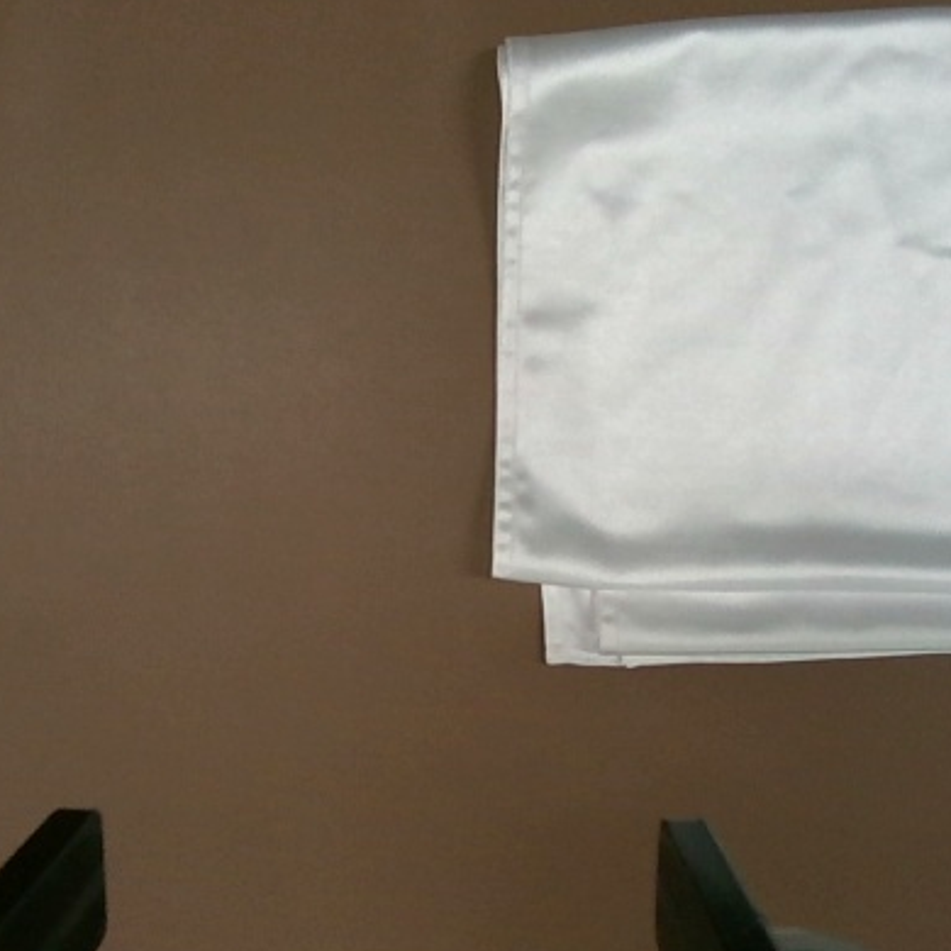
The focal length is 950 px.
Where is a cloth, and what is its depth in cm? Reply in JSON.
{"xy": [859, 281], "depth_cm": 53.5}
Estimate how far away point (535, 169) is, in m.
0.53
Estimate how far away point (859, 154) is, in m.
0.53
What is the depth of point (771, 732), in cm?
56.3
